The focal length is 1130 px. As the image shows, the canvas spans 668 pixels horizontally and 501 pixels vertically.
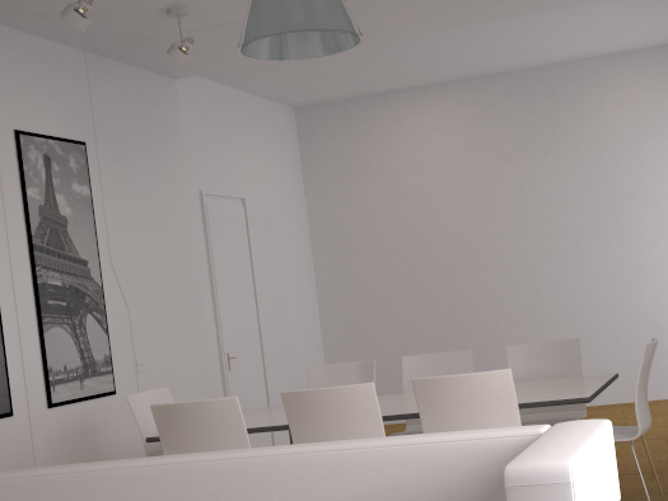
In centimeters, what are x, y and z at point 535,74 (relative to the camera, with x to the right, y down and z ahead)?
(205, -180, 1144)

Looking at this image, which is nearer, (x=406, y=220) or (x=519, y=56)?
(x=519, y=56)

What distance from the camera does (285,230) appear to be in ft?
38.4

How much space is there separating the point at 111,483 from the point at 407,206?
831cm

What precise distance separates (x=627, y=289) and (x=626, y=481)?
4499 millimetres

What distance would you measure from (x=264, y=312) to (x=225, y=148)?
1.60m

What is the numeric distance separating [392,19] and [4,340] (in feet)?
11.5

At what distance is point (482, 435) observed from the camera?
341cm

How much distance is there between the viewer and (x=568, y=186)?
11.3 m

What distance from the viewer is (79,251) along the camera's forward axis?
7870mm

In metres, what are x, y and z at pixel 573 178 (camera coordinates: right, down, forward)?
(2.42, -0.73, 11.29)

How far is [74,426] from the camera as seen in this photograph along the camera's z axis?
756 centimetres

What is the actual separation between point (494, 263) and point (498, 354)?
937 mm

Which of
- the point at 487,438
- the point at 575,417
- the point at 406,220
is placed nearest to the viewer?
the point at 487,438

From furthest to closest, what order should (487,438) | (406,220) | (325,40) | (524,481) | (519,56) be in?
(406,220)
(519,56)
(325,40)
(487,438)
(524,481)

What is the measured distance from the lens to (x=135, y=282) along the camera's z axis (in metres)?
8.52

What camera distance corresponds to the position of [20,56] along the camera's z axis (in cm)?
760

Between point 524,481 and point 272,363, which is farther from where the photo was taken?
point 272,363

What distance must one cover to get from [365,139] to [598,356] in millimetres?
3359

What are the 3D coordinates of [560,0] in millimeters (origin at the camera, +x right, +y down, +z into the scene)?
(1647, -1818, 8171)

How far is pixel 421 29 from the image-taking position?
865 centimetres

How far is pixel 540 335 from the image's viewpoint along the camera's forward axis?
11392 millimetres

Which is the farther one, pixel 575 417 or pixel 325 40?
pixel 575 417
